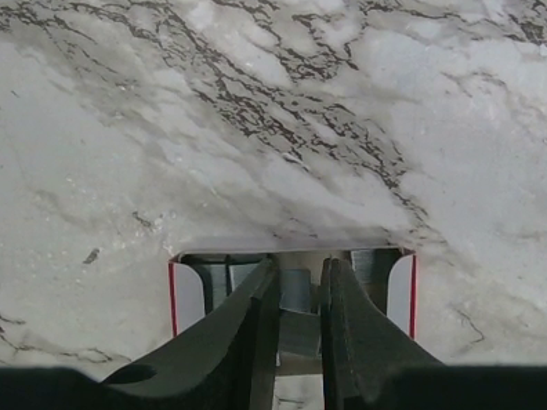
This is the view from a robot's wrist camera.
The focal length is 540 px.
- Estimate depth: the point at (399, 354).
A. 5.0 inches
B. 11.9 inches
C. 7.7 inches
D. 3.2 inches
- D. 3.2 inches
- What's the range from the camera to the point at (44, 152)?
A. 10.3 inches
B. 4.1 inches
C. 6.5 inches
D. 2.6 inches
- C. 6.5 inches
- From the camera's point of view, is the point at (256, 319) or the point at (55, 192) farther away?
A. the point at (55, 192)
B. the point at (256, 319)
- A. the point at (55, 192)
- What's the distance to the point at (435, 116) from the camera position?
A. 12.5 inches
B. 50.5 inches
C. 6.3 inches
D. 25.2 inches
- C. 6.3 inches
- How far does the camera sit from the point at (33, 37)?
A. 3.6 inches
B. 10.8 inches
C. 18.8 inches
D. 6.2 inches
- D. 6.2 inches
- What depth would a depth sensor at the camera report for the point at (198, 93)?
A. 3.4 inches
B. 6.3 inches
- B. 6.3 inches
